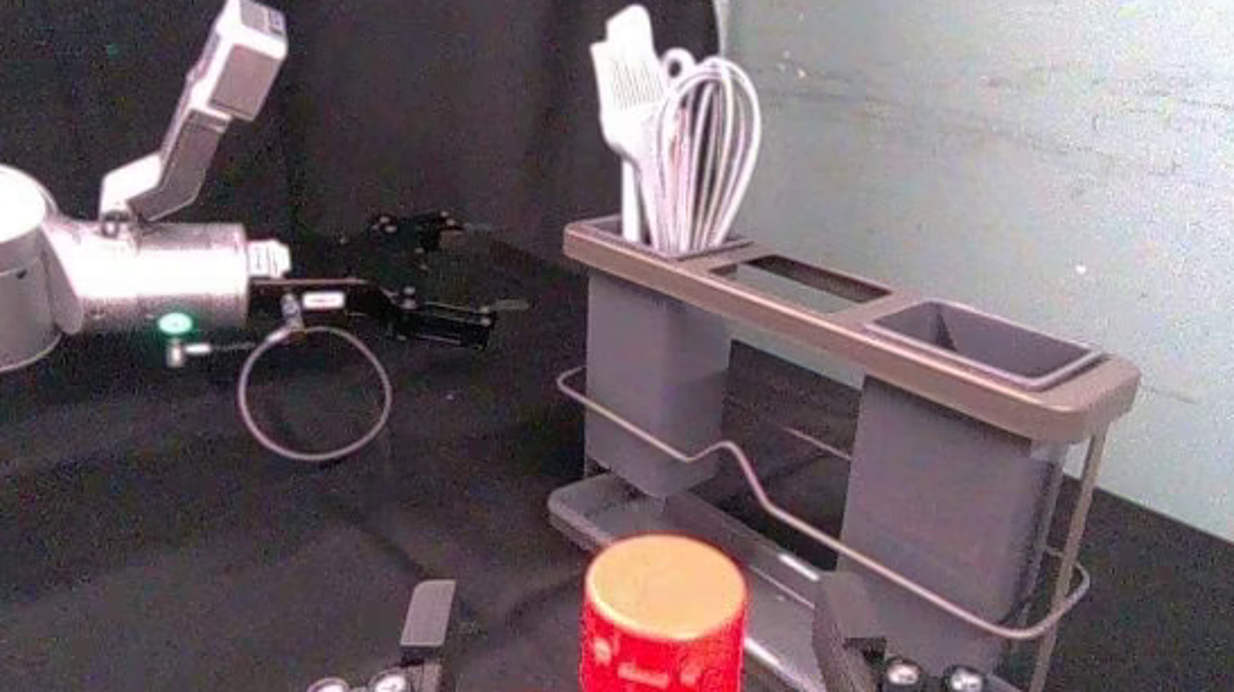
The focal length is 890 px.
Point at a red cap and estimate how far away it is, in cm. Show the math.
Pixel: (664, 605)
Opposite edges: (585, 632), (740, 641)
Span in the image = sqrt((740 - 585)^2 + (641 - 632)^2) = 155 px
Real span: about 2.6 cm
Depth = focal length * real span / span in the image = 890 * 2.6 / 155 = 14.9 cm
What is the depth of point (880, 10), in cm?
86.6
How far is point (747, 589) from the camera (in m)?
0.406
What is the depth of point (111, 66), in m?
0.780
